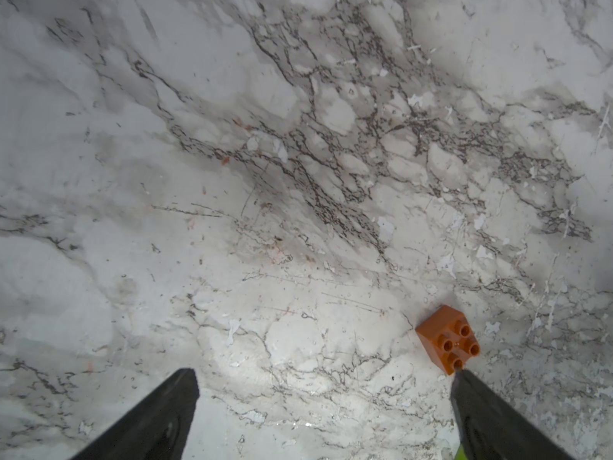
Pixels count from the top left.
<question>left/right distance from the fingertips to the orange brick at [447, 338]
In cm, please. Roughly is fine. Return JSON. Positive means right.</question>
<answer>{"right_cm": 9}</answer>
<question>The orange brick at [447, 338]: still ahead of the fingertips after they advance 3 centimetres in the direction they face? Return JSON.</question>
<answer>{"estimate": true}</answer>
